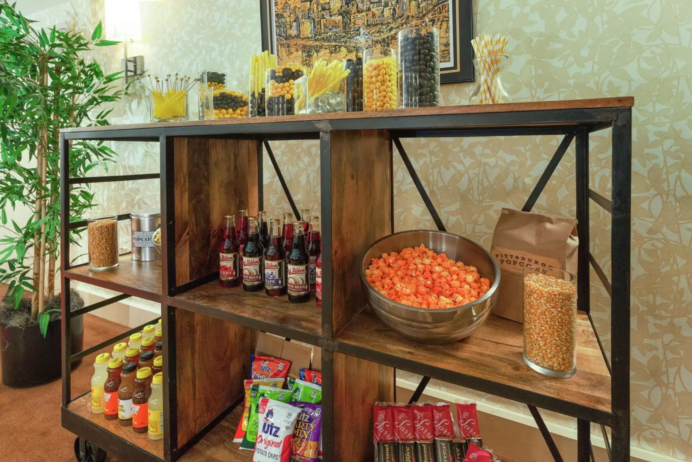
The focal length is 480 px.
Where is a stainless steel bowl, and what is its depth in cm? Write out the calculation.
Position in the image: (434, 318)
Endpoints: (360, 275), (496, 300)
Size in pixels = √((496 - 360)² + (300 - 275)²) = 138 px
True size ≈ 34.0 cm
Distance = focal length × true size / size in pixels = 480 × 34.0 / 138 = 118.3 cm
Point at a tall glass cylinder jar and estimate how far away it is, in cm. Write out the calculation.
Position in the image: (550, 321)
Endpoints: (546, 267), (553, 375)
Size in pixels = √((553 - 546)² + (375 - 267)²) = 108 px
True size ≈ 24.0 cm
Distance = focal length × true size / size in pixels = 480 × 24.0 / 108 = 106.7 cm
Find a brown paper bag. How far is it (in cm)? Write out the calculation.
Position in the image: (530, 251)
Endpoints: (493, 312), (553, 217)
Size in pixels = √((553 - 493)² + (312 - 217)²) = 112 px
True size ≈ 31.0 cm
Distance = focal length × true size / size in pixels = 480 × 31.0 / 112 = 132.9 cm
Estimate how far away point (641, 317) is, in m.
1.593
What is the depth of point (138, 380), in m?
1.688
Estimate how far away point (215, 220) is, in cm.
165.6
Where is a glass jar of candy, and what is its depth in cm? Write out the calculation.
Position in the image: (419, 66)
Endpoints: (419, 27), (420, 107)
Size in pixels = √((420 - 419)² + (107 - 27)²) = 80 px
True size ≈ 20.8 cm
Distance = focal length × true size / size in pixels = 480 × 20.8 / 80 = 124.8 cm
